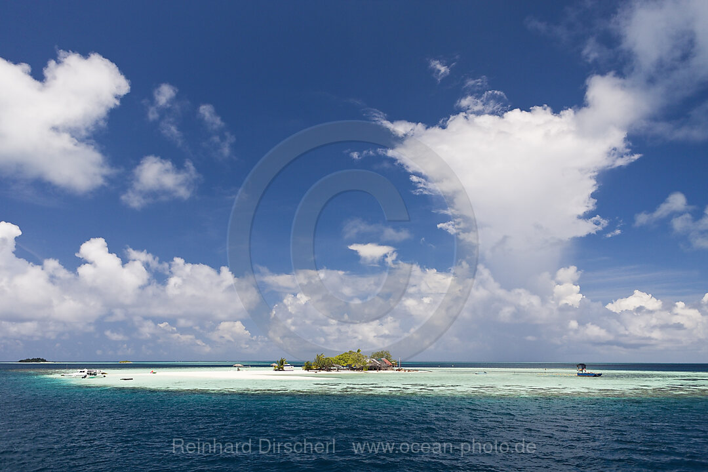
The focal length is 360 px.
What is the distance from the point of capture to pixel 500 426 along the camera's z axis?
40219 mm

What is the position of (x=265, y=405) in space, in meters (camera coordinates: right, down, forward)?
(-13.29, 25.36, 53.91)

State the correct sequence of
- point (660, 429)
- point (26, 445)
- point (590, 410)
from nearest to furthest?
point (26, 445), point (660, 429), point (590, 410)

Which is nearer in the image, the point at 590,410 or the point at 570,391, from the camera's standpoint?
the point at 590,410

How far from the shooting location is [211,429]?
3919cm

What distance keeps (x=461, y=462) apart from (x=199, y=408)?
39.1 metres

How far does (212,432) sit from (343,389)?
3876cm

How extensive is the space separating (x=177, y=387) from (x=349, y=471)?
215 feet

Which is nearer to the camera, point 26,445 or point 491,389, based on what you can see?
point 26,445

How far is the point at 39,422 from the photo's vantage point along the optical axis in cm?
4219

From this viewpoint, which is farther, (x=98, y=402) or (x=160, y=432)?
(x=98, y=402)

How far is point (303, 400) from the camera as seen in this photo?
5859 centimetres

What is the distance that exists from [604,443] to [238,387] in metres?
68.5

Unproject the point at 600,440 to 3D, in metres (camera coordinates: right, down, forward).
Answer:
(23.74, 19.70, 34.75)

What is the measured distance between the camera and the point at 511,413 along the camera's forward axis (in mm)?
47406

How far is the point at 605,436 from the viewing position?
3591cm

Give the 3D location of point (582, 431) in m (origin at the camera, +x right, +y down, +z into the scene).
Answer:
(23.98, 20.54, 37.81)

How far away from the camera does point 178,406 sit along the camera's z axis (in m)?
53.7

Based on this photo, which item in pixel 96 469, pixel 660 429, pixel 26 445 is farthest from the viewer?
pixel 660 429

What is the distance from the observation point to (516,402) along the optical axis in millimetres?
57219

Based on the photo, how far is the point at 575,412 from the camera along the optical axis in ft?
159

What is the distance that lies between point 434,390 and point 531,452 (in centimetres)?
4536

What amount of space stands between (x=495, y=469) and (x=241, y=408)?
37455 mm
